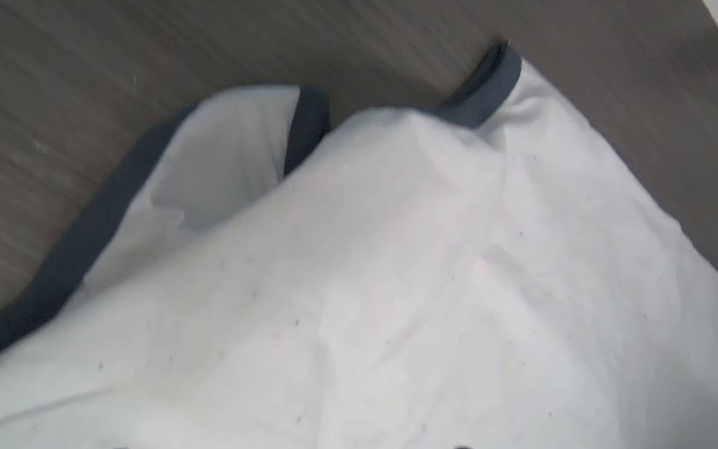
- Along the camera's depth axis, how much farther is pixel x=609, y=426 than pixel x=206, y=88?
- approx. 16.8 cm
- distance camera pixel x=717, y=143
- approx. 45.6 cm
- What's the camera depth reading for pixel x=3, y=205?
- approx. 14.3 cm
- Taking depth into account, what's the distance between pixel x=206, y=88 and pixel x=510, y=266?
- approx. 22.0 cm
- What's the camera's distance to pixel x=700, y=261?
- approx. 43.2 cm
- Can you tell me which is farther away, pixel x=510, y=266 or pixel x=55, y=136?
- pixel x=510, y=266
